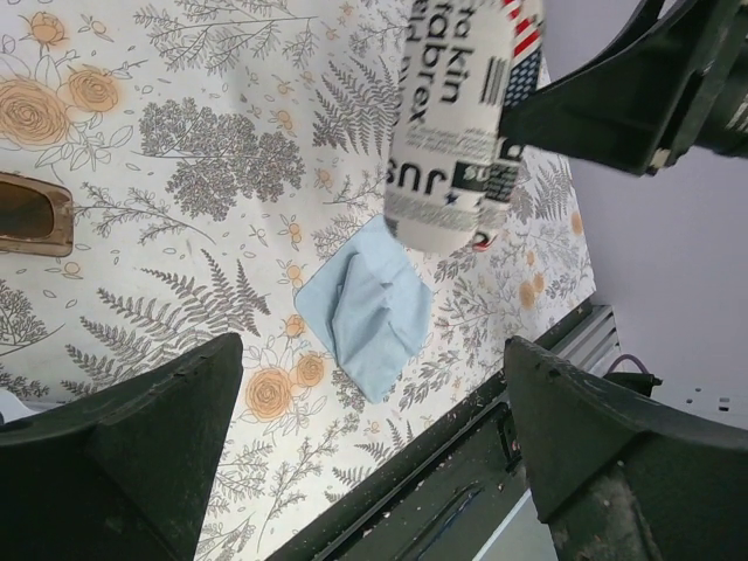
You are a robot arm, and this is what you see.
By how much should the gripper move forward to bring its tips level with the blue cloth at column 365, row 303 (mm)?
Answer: It's 172 millimetres.
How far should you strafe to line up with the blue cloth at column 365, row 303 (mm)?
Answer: Around 9 millimetres to the left.
